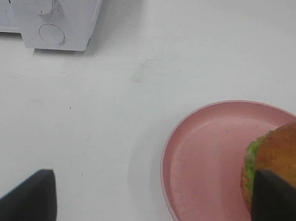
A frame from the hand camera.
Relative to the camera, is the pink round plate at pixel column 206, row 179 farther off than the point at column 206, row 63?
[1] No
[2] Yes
1
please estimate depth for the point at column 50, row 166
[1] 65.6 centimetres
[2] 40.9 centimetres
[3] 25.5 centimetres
2
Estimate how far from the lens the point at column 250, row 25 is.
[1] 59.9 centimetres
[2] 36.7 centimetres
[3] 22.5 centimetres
1
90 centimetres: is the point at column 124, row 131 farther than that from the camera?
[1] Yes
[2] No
2
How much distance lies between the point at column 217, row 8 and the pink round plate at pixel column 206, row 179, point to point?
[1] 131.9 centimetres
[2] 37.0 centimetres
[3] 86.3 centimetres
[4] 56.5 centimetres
2
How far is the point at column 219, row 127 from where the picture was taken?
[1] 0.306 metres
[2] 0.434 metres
2
